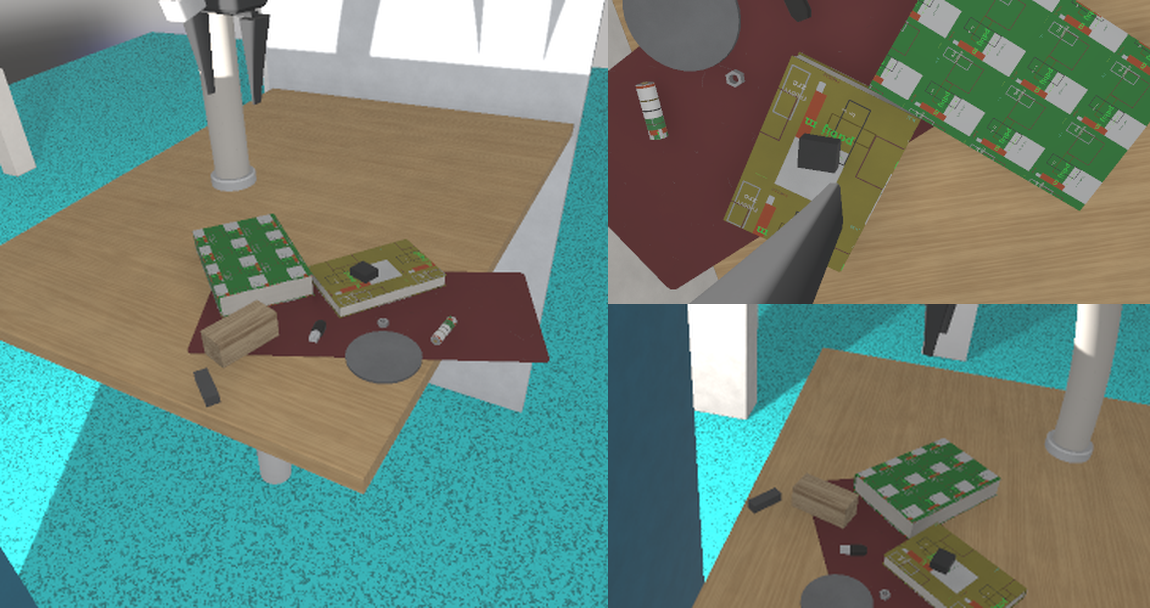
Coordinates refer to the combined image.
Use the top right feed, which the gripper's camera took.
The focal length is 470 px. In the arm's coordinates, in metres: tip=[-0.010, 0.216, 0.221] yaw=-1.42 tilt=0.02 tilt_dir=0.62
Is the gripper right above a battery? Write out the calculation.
Battery: at (652, 109)
Going straight down, the gripper lands at: (974, 48)
Offset right in the picture ≈ -0.280 m
Offset up in the picture ≈ -0.058 m
Picture right, in the arm's axes = (cos(yaw), sin(yaw)) = (cos(-1.42), sin(-1.42)) = (0.150, -0.989)
Picture up, in the arm's axes = (-sin(yaw), cos(yaw)) = (0.989, 0.150)
Move = offset right * picture right + offset up * picture up = -0.280 * (0.150, -0.989) + (-0.058) * (0.989, 0.150) = (-0.099, 0.268) m
Goal = tip + move = (-0.010, 0.216) + (-0.099, 0.268) = (-0.109, 0.484) m
Length of the move = sqrt((-0.099)^2 + 0.268^2) = 0.286 m
Lined up (within 0.02 m)? 0.286 >= 0.02, so no
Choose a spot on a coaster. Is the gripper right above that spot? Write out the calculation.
Coaster: at (681, 11)
Going straight down, the gripper lands at: (974, 48)
Offset right in the picture ≈ -0.245 m
Offset up in the picture ≈ 0.026 m
Picture right, in the arm's axes = (cos(yaw), sin(yaw)) = (cos(-1.42), sin(-1.42)) = (0.150, -0.989)
Picture up, in the arm's axes = (-sin(yaw), cos(yaw)) = (0.989, 0.150)
Move = offset right * picture right + offset up * picture up = -0.245 * (0.150, -0.989) + 0.026 * (0.989, 0.150) = (-0.011, 0.246) m
Goal = tip + move = (-0.010, 0.216) + (-0.011, 0.246) = (-0.021, 0.462) m
Length of the move = sqrt((-0.011)^2 + 0.246^2) = 0.246 m
Lined up (within 0.02 m)? 0.246 >= 0.02, so no
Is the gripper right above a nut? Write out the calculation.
Nut: at (732, 82)
Going straight down, the gripper lands at: (974, 48)
Offset right in the picture ≈ -0.210 m
Offset up in the picture ≈ -0.035 m
Picture right, in the arm's axes = (cos(yaw), sin(yaw)) = (cos(-1.42), sin(-1.42)) = (0.150, -0.989)
Picture up, in the arm's axes = (-sin(yaw), cos(yaw)) = (0.989, 0.150)
Move = offset right * picture right + offset up * picture up = -0.210 * (0.150, -0.989) + (-0.035) * (0.989, 0.150) = (-0.066, 0.202) m
Goal = tip + move = (-0.010, 0.216) + (-0.066, 0.202) = (-0.076, 0.418) m
Length of the move = sqrt((-0.066)^2 + 0.202^2) = 0.213 m
Lined up (within 0.02 m)? 0.213 >= 0.02, so no
